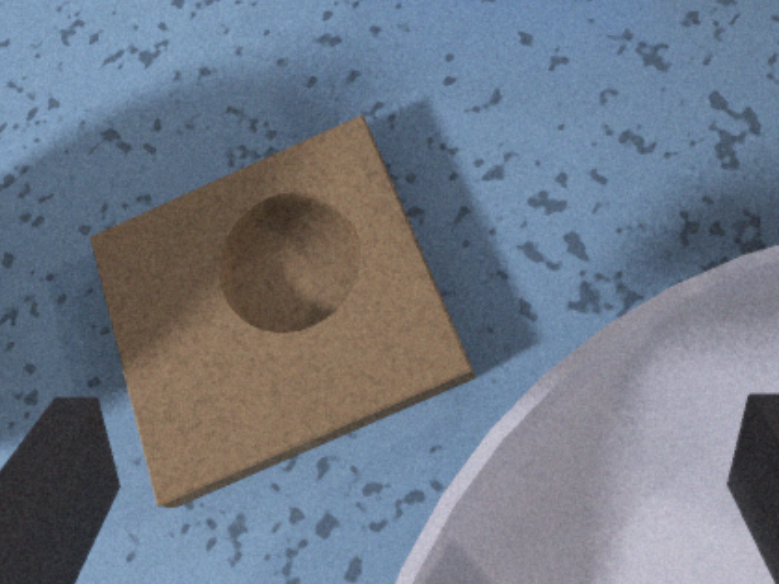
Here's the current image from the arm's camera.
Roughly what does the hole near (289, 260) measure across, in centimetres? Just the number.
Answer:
3.1
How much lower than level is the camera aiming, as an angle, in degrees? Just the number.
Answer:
69
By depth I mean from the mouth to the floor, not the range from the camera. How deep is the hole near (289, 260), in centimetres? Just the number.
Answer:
0.7
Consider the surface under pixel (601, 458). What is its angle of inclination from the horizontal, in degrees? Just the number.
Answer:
28
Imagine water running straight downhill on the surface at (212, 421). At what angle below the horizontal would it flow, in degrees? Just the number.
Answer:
0
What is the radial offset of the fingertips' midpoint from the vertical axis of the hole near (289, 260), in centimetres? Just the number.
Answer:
5.5
